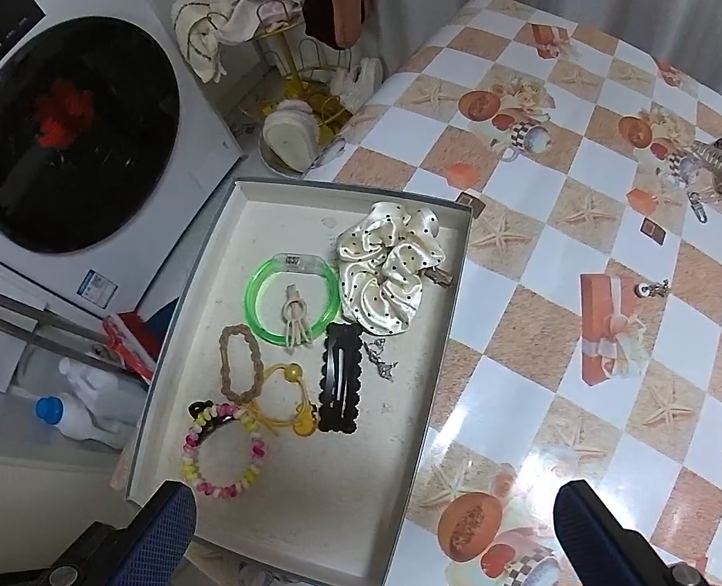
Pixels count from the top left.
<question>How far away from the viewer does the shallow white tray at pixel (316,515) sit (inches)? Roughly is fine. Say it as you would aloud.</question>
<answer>eleven inches</answer>
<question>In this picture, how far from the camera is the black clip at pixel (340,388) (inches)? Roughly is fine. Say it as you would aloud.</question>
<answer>twelve inches</answer>
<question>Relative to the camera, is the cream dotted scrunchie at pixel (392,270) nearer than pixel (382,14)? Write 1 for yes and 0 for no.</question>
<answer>1</answer>
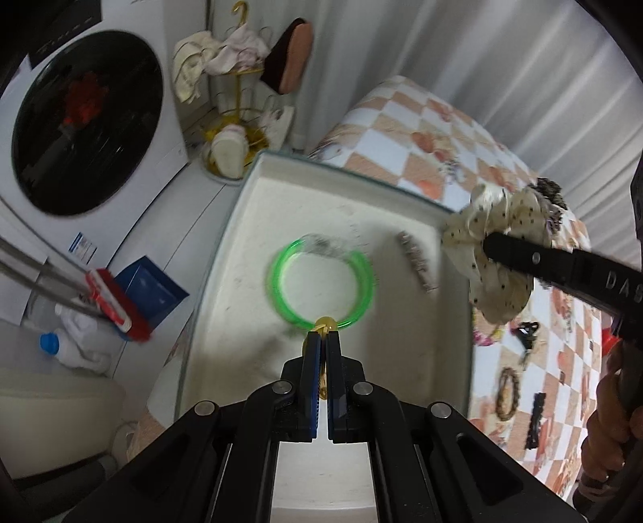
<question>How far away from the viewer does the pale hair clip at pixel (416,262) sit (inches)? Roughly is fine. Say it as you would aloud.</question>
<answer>nine inches</answer>
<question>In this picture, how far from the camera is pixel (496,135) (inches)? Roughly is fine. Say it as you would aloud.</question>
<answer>twenty-two inches</answer>
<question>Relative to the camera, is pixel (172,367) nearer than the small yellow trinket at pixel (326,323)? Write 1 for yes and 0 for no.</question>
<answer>0</answer>
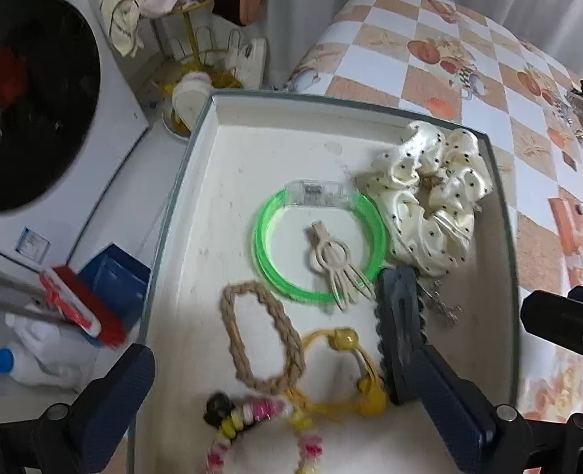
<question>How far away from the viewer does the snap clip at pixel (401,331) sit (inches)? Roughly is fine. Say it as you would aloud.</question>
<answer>six inches</answer>
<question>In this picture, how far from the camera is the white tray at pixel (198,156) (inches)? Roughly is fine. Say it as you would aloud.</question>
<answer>eight inches</answer>
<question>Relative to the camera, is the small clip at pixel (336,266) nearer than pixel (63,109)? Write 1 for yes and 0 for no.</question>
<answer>1</answer>
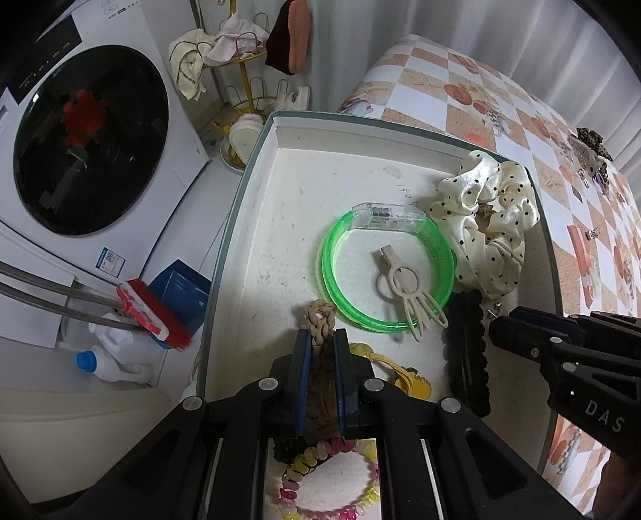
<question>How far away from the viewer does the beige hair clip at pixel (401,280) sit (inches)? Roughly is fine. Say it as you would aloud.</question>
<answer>five inches</answer>
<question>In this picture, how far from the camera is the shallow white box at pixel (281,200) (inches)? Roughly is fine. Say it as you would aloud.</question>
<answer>six inches</answer>
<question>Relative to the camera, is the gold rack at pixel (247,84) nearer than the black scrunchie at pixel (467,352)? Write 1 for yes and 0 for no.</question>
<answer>0</answer>
